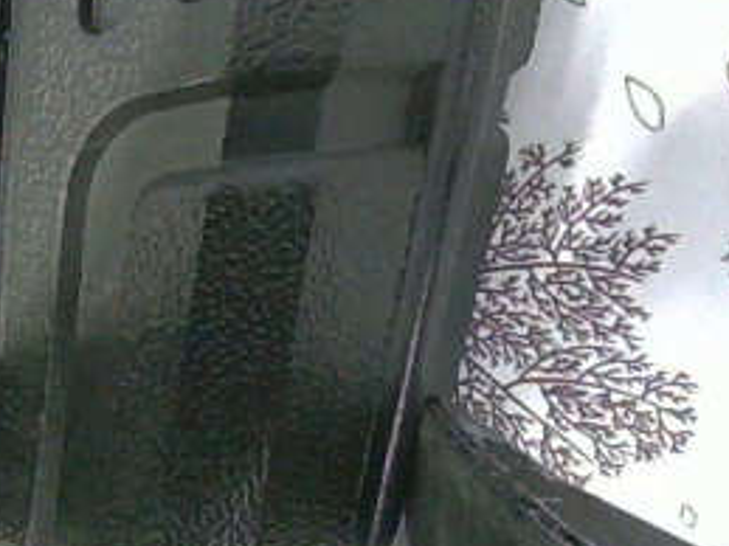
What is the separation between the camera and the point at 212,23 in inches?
4.11

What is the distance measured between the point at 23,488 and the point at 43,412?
0.011 metres

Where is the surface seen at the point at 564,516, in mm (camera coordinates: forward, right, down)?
(103, 17, 22)

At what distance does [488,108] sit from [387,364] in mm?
31

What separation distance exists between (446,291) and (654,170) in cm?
4.0

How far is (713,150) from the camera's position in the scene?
5.94 inches

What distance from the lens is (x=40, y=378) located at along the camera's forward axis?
124mm

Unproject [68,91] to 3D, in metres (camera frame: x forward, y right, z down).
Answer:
(0.114, -0.031, -0.019)

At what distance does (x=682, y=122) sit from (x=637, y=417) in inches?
1.61

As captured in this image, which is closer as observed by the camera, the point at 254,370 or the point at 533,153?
the point at 254,370

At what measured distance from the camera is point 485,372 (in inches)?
6.72

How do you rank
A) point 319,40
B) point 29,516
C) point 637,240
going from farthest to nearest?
point 637,240, point 29,516, point 319,40

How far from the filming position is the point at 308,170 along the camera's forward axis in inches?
4.26

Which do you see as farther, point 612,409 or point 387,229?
point 612,409

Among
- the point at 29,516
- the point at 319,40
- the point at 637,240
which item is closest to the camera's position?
the point at 319,40

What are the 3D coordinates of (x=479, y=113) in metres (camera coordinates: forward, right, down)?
(0.125, 0.012, -0.017)

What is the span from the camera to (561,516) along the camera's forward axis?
10.2 cm

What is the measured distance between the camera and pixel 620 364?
161 mm

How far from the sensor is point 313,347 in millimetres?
116

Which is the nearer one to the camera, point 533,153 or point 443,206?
point 443,206

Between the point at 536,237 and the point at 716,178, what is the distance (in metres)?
0.025

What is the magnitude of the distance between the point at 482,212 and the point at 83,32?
0.173 feet

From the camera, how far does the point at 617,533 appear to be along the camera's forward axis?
10.0 cm
